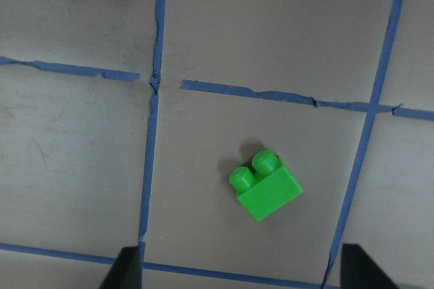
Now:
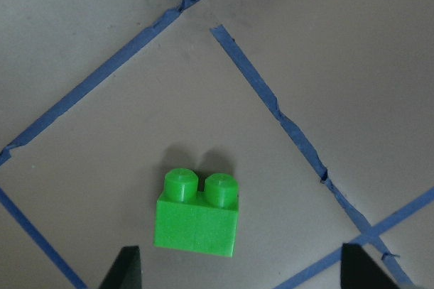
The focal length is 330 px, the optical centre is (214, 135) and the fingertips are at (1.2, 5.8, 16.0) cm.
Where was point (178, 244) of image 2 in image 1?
[269, 210]
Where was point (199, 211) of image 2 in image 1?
[263, 184]
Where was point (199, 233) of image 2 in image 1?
[273, 195]
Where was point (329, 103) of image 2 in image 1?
[278, 63]
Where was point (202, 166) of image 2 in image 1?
[244, 158]
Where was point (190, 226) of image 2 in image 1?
[265, 195]
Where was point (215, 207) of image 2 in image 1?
[270, 174]
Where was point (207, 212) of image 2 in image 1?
[267, 180]
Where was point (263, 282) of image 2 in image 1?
[338, 187]
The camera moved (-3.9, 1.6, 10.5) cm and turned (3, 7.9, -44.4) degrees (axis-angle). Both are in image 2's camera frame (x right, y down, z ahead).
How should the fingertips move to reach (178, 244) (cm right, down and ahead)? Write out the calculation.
Same point in image 1: (269, 210)
Lens distortion: small
With the camera's turn undone = (269, 210) rotated by (-3, -7.9, 44.4) degrees = (153, 227)
Shift in x = 153 - 178 = -25 px
Pixels from centre = 153 - 214 = -61 px
Depth = (focal length × move right - pixels from centre × move ahead) / shift = (330 × (-3.9) - (-61) × 10.5) / (-25) = (-1287 - (-640.5)) / (-25) = -646.5 / (-25) = 25.9 cm
Right of the camera = (x - centre x) × depth / focal length = (178 - 214) × 25.9 / 330 = -2.8 cm
Down from the camera = (y - centre y) × depth / focal length = (244 - 135) × 25.9 / 330 = 8.6 cm
From the fingertips = (right, down, depth) - fingertips = (-2.8, 8.6, 25.9) - (1.2, 5.8, 16.0) = (-4.0, 2.8, 9.9) cm
Is that point where the fingertips would close? no
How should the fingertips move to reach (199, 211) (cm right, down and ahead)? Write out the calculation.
Same point in image 1: (263, 184)
Lens distortion: small
With the camera's turn undone = (263, 184) rotated by (-3, -7.9, 44.4) degrees = (167, 204)
Shift in x = 167 - 199 = -32 px
Pixels from centre = 167 - 214 = -47 px
Depth = (focal length × move right - pixels from centre × move ahead) / shift = (330 × (-3.9) - (-47) × 10.5) / (-32) = (-1287 - (-493.5)) / (-32) = -793.5 / (-32) = 24.8 cm
Right of the camera = (x - centre x) × depth / focal length = (199 - 214) × 24.8 / 330 = -1.1 cm
Down from the camera = (y - centre y) × depth / focal length = (211 - 135) × 24.8 / 330 = 5.7 cm
From the fingertips = (right, down, depth) - fingertips = (-1.1, 5.7, 24.8) - (1.2, 5.8, 16.0) = (-2.3, -0.1, 8.8) cm
Is that point where the fingertips would close? no
